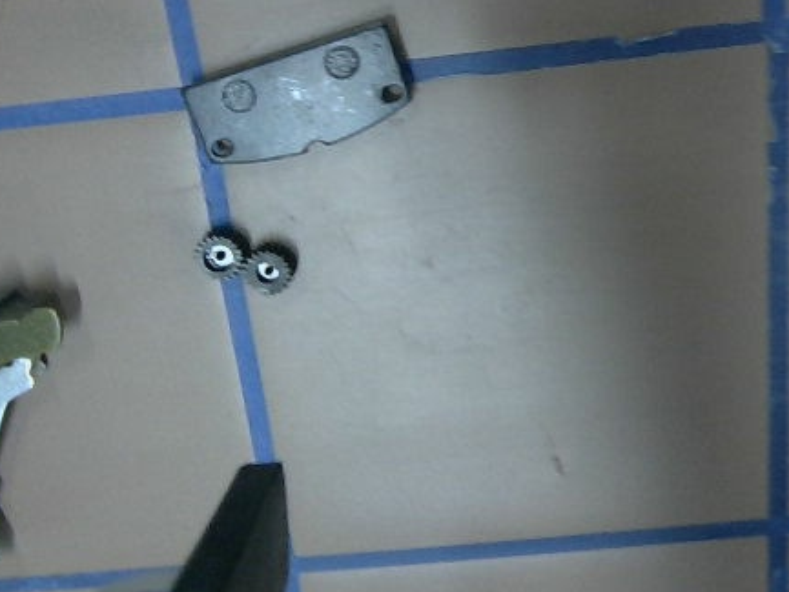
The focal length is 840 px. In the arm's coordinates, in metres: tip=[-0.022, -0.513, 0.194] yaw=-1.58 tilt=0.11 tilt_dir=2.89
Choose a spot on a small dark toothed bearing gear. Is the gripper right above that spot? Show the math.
Small dark toothed bearing gear: at (272, 261)
Going straight down, the gripper lands at: (517, 200)
Offset right in the image ≈ -0.107 m
Offset up in the image ≈ -0.024 m
Image right, in the arm's axes = (cos(yaw), sin(yaw)) = (cos(-1.58), sin(-1.58)) = (-0.009, -1.000)
Image up, in the arm's axes = (-sin(yaw), cos(yaw)) = (1.000, -0.009)
Move = offset right × image right + offset up × image up = -0.107 × (-0.009, -1.000) + (-0.024) × (1.000, -0.009) = (-0.023, 0.107) m
Goal = tip + move = (-0.022, -0.513) + (-0.023, 0.107) = (-0.045, -0.406) m
Length of the move = √((-0.023)² + 0.107²) = 0.109 m
Lined up (within 0.02 m)? 0.109 ≥ 0.02, so no
